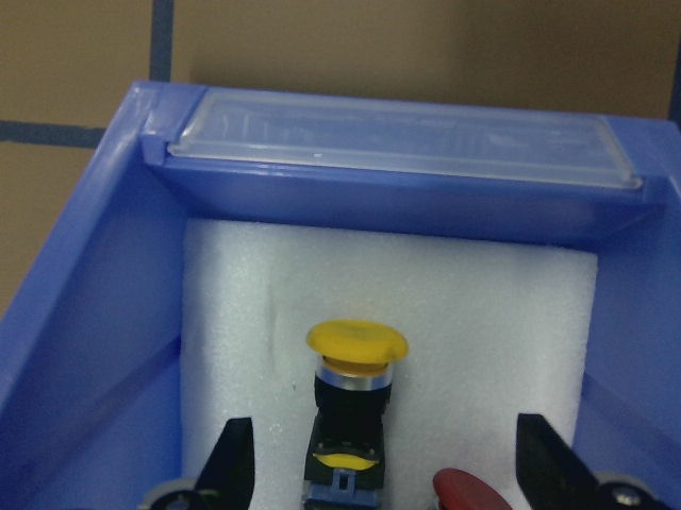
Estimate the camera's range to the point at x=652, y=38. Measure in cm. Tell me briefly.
From the viewpoint of this photo, the point at x=652, y=38 is 21.9 centimeters away.
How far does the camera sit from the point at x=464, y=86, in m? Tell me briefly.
Looking through the camera, the point at x=464, y=86 is about 0.224 meters away.
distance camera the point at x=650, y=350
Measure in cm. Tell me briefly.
Seen from the camera, the point at x=650, y=350 lies at a depth of 17.2 centimeters.
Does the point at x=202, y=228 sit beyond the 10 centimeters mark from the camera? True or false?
true
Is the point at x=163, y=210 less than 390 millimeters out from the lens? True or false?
true
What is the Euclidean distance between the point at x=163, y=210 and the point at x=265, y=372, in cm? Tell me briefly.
Going straight from the point at x=163, y=210 to the point at x=265, y=372 covers 8.5 centimeters.
